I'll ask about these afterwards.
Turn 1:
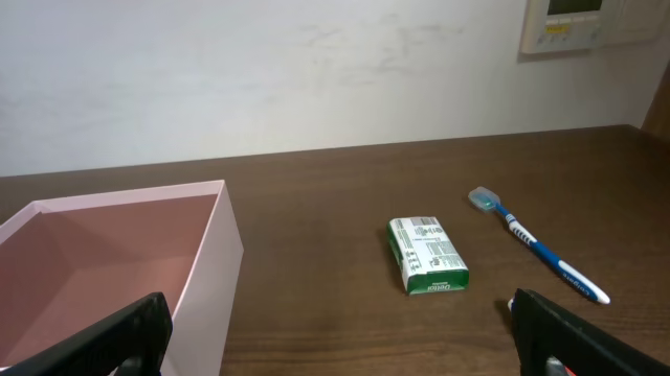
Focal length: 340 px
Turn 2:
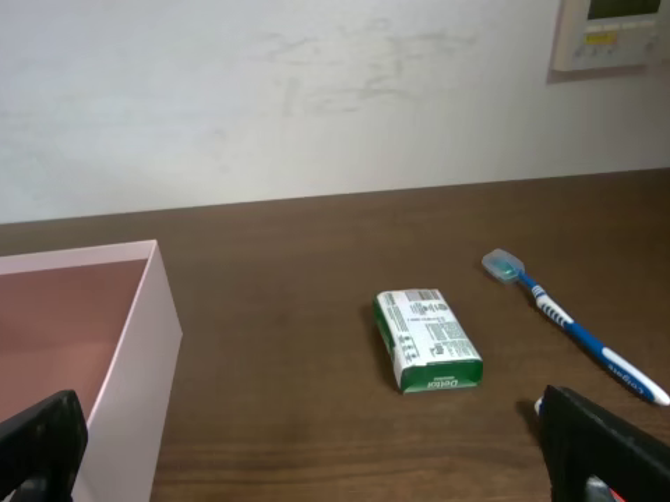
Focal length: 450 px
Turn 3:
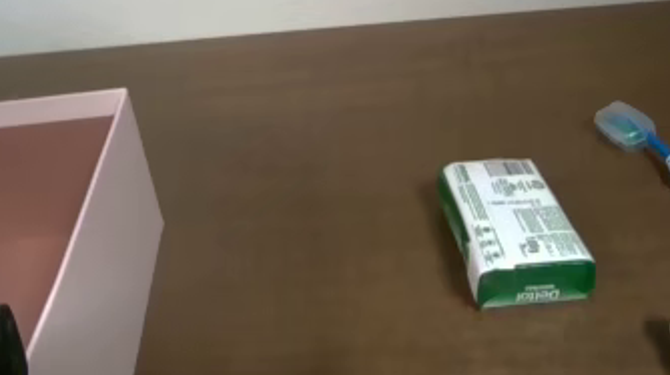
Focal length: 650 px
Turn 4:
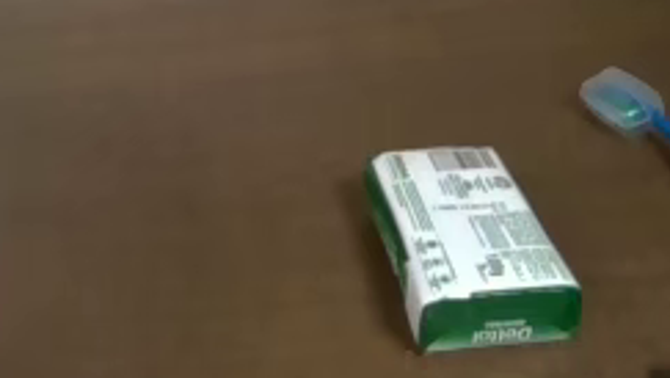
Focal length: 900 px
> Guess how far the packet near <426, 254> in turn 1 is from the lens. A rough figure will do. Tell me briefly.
In camera coordinates, the packet near <426, 254> in turn 1 has a depth of 32 centimetres.
